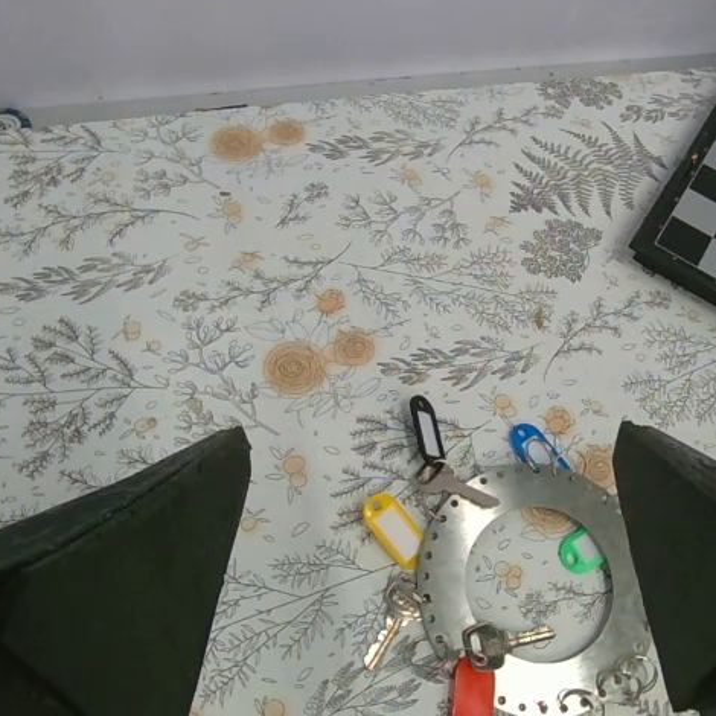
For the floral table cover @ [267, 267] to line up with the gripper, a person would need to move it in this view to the right.
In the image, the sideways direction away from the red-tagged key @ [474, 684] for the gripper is left.
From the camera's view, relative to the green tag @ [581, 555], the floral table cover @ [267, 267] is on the left.
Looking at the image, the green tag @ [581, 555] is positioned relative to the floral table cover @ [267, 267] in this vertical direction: down.
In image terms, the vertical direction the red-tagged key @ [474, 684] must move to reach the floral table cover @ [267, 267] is up.
